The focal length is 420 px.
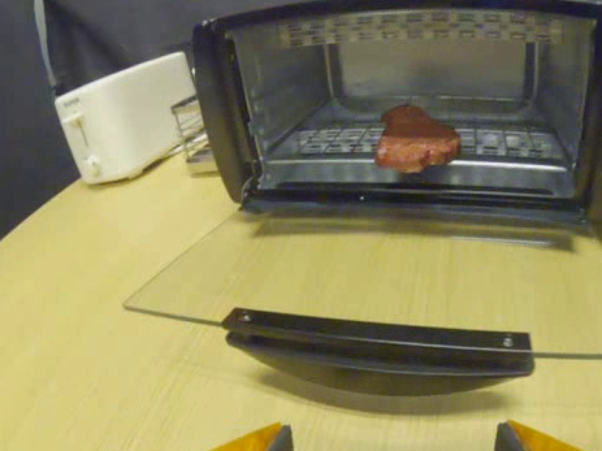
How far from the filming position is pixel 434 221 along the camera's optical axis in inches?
12.73

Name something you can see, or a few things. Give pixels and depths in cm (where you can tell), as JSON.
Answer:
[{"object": "oven", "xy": [441, 105], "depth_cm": 44.8}, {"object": "white toaster", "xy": [122, 116], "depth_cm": 51.3}, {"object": "wooden worktop", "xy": [50, 380]}]

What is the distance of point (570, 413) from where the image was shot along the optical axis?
14.5 centimetres

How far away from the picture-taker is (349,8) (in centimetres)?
24.3

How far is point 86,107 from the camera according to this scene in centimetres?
49.0

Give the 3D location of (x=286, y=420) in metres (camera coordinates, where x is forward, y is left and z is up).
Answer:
(0.184, 0.012, -0.107)

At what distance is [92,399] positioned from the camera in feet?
0.717

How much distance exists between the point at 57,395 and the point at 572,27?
47.0 centimetres

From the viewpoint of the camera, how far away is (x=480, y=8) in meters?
0.211

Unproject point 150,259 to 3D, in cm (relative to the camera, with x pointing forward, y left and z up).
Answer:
(35.6, 13.6, -3.0)

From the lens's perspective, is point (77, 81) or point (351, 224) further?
point (77, 81)

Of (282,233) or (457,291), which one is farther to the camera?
(282,233)

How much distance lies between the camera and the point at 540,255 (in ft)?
0.860

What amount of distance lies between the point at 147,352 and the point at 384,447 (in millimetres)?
165

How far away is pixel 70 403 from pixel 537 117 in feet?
1.680

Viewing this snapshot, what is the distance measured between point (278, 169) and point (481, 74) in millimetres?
276

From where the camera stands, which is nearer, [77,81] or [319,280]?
[319,280]

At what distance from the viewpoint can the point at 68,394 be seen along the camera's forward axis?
0.741ft
